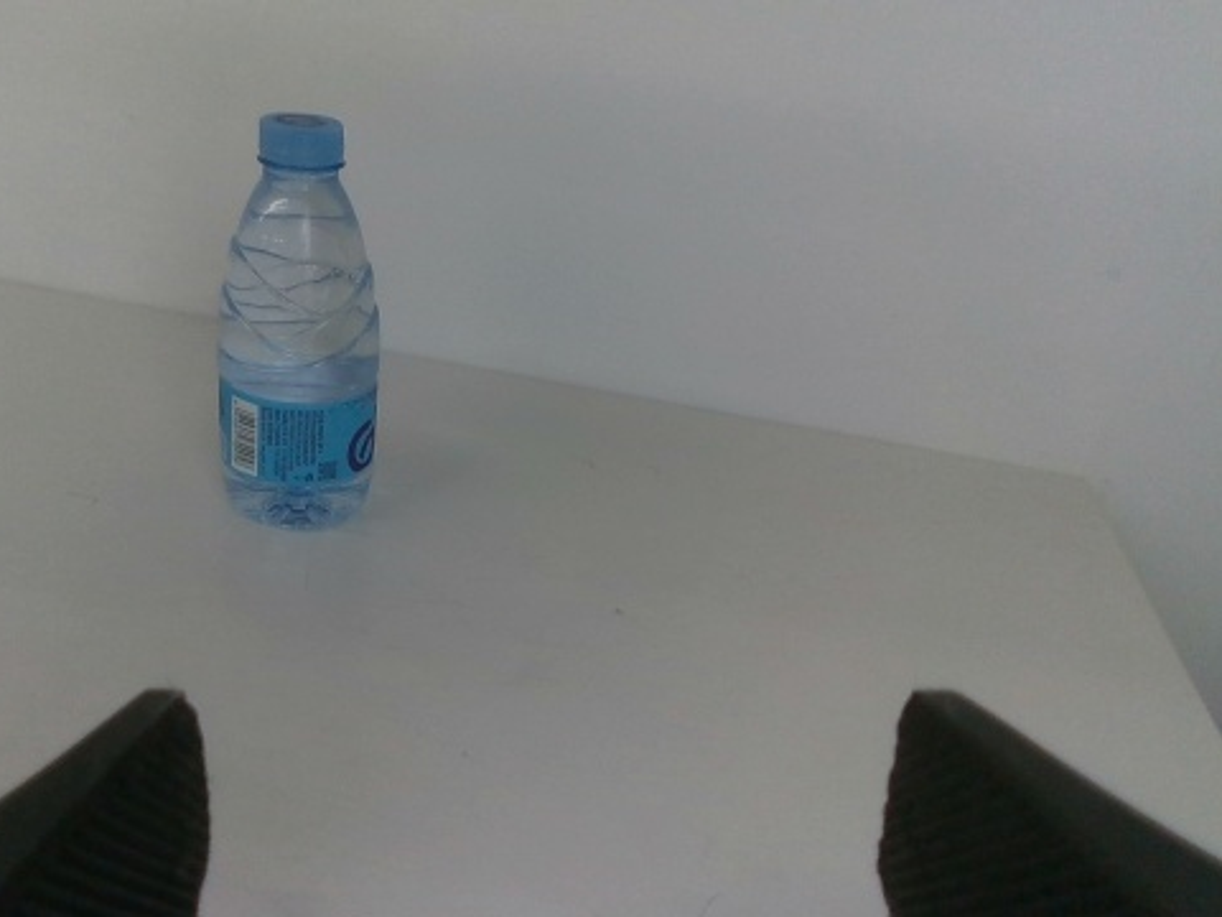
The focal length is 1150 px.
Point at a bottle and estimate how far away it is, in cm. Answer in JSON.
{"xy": [299, 342], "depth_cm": 44.2}
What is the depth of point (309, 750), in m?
0.369
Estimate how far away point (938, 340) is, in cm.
61.1
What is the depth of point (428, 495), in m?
0.527
